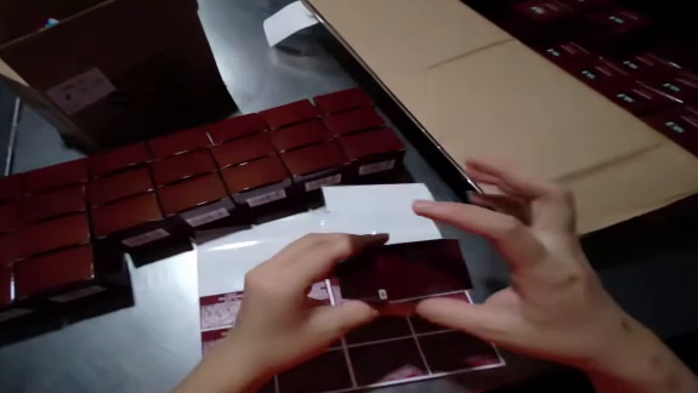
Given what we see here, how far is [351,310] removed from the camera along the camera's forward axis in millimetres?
238

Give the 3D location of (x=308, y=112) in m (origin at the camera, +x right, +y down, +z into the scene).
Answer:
(-0.047, -0.126, 0.432)

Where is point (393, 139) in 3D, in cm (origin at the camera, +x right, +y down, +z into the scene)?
(4.5, -7.9, 40.6)

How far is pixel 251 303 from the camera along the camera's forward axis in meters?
0.23

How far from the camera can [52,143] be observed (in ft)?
1.55

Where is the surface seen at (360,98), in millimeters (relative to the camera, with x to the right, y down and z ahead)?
(12, -149, 444)

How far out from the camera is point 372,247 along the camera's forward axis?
240 millimetres

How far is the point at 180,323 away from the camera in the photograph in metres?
0.34

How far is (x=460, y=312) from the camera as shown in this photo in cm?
22.0

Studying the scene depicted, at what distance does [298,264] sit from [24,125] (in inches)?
21.02

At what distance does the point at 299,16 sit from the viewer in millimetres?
572

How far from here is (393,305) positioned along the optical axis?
0.24 m

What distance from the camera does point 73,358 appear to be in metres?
0.32

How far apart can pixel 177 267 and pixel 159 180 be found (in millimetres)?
117

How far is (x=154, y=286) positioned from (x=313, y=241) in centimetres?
21.7
